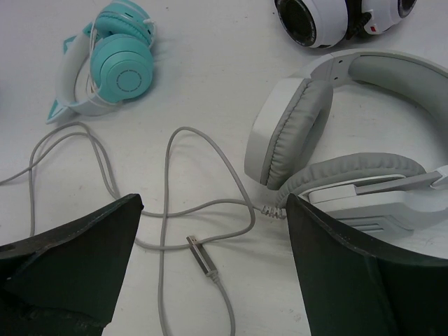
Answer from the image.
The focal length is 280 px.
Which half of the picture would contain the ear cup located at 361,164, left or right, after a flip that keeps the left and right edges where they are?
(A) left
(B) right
B
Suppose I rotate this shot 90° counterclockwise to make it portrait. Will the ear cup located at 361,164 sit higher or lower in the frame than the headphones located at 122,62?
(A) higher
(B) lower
A
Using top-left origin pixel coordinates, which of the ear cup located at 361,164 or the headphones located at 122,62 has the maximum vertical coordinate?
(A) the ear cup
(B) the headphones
A
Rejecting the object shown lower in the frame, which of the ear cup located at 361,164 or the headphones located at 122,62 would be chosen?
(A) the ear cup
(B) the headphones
B
